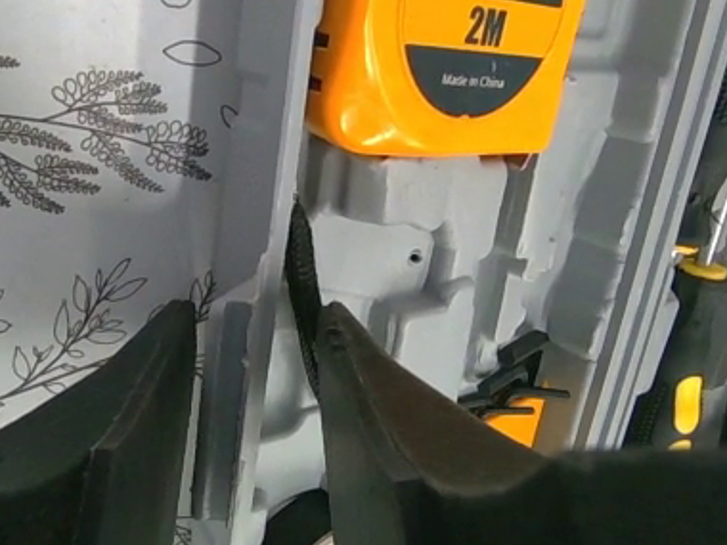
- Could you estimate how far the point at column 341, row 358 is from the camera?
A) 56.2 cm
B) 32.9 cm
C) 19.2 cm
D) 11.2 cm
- D)
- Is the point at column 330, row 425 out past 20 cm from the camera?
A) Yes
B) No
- B)
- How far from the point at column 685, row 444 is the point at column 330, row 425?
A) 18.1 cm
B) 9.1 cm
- A)
